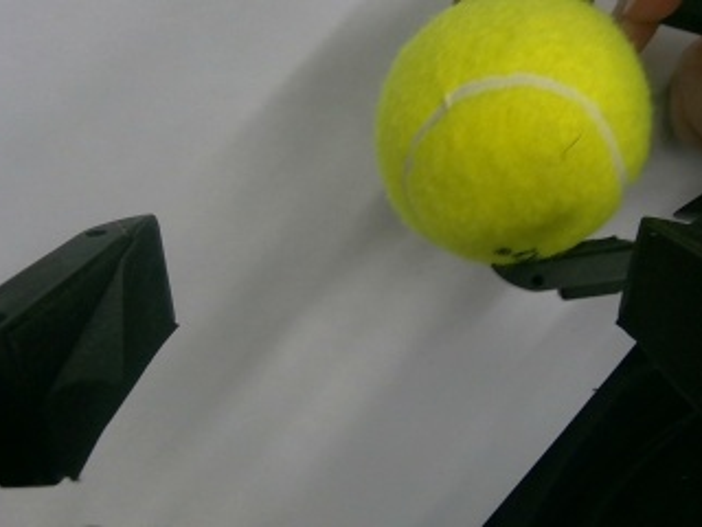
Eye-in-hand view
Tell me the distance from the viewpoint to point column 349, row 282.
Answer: It's 0.189 m away.
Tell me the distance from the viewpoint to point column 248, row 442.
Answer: It's 0.190 m away.
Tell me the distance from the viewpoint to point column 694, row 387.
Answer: It's 0.066 m away.
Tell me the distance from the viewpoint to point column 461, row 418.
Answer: It's 0.202 m away.
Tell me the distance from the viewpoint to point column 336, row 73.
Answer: It's 0.179 m away.
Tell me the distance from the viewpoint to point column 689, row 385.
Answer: It's 0.067 m away.
